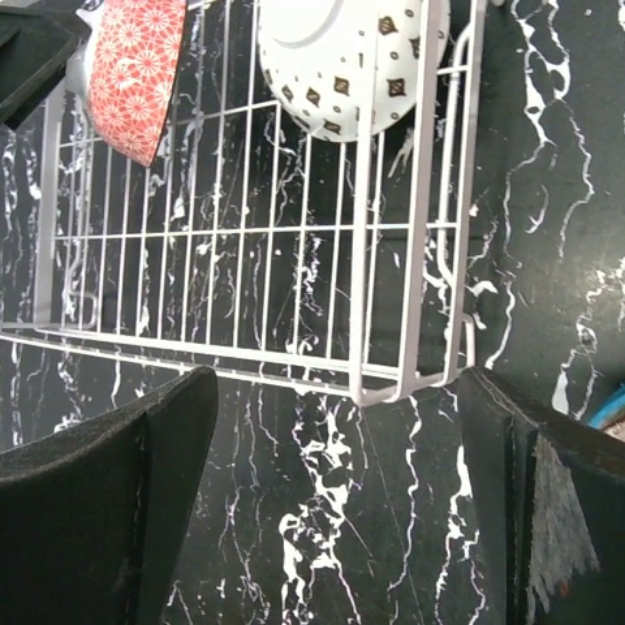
- camera depth of the white bowl at x=310, y=39: 25.5 cm
- the white bowl at x=310, y=39 lateral position vs fingertips: left 1.6 cm
